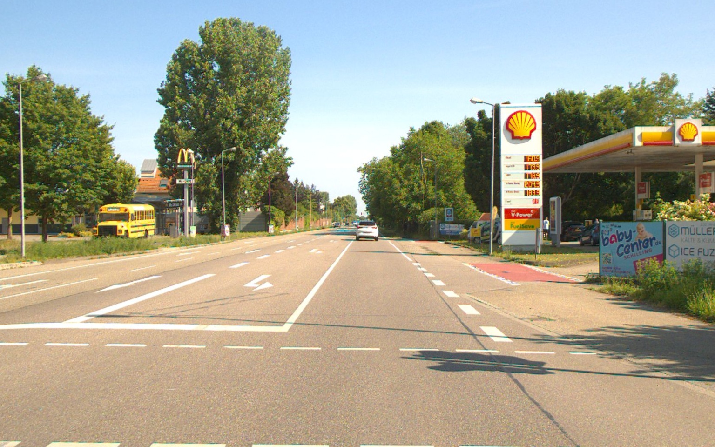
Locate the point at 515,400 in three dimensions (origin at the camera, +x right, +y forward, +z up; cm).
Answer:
(137, 646, -146)

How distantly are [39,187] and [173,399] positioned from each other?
37.5 meters

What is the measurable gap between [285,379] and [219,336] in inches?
113

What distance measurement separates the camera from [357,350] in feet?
29.6

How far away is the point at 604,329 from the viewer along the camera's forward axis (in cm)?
1097

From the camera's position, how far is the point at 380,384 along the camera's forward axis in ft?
23.0

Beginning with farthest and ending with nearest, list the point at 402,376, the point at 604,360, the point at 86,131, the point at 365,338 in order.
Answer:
the point at 86,131, the point at 365,338, the point at 604,360, the point at 402,376

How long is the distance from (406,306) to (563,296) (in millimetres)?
4125

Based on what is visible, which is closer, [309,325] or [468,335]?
[468,335]

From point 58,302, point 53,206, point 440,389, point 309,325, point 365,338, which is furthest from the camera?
point 53,206

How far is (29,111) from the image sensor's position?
1614 inches

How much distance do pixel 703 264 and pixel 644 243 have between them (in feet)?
10.8

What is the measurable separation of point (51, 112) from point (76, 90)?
2.19 m

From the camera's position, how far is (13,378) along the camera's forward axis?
718cm

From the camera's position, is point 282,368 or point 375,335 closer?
point 282,368

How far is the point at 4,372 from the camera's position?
7646 mm

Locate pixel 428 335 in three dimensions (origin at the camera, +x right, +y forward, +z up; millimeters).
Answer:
(960, 10217, -1451)

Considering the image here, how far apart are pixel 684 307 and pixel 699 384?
21.8ft

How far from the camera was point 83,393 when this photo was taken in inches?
262

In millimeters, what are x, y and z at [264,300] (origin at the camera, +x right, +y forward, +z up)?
(-1774, 14470, -1402)

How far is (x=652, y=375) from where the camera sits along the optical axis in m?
7.64

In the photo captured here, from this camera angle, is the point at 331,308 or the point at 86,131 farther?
the point at 86,131

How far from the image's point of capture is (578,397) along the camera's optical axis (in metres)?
6.50
